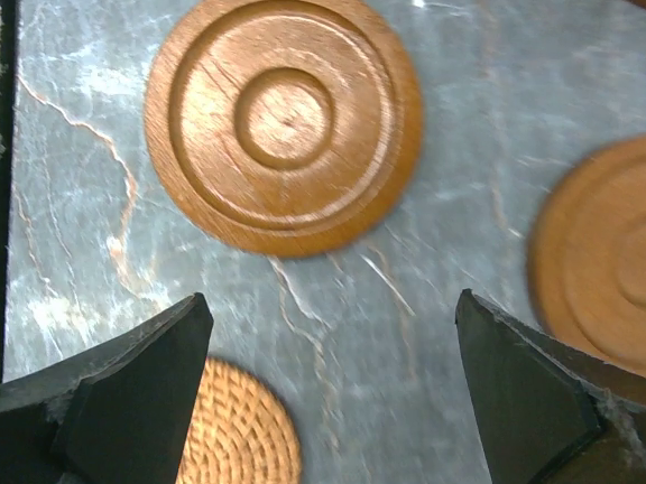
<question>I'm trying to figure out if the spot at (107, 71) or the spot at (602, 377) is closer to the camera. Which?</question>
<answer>The spot at (602, 377).</answer>
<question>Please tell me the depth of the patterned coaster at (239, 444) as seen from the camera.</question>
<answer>20.4 cm.</answer>
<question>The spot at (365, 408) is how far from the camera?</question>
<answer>21.0 cm.</answer>
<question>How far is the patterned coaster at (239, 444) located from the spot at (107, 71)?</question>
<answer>16.4 cm.</answer>
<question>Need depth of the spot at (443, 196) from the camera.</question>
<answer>20.6 cm.</answer>
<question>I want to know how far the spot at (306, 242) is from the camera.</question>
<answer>19.6 cm.</answer>
